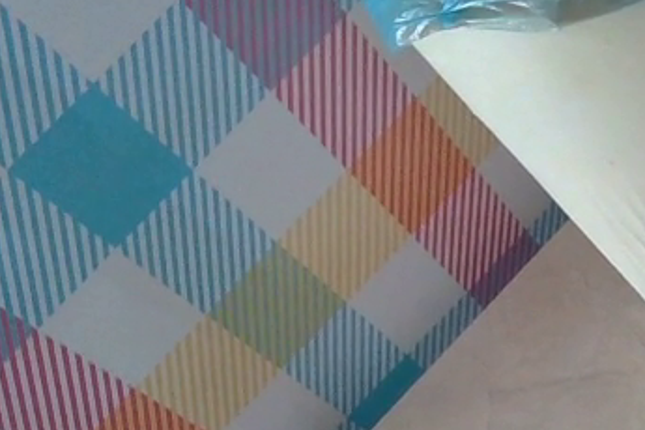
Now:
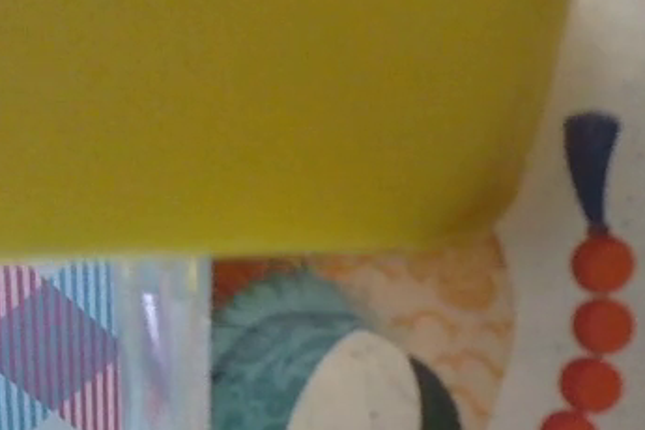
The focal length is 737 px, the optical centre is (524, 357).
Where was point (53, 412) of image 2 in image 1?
out of view
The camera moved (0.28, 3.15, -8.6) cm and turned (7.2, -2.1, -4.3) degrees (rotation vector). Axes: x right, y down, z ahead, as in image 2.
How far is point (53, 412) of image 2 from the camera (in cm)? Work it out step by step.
Same point in image 1: out of view, so can't triangulate
Estimated depth ≈ 66.4 cm
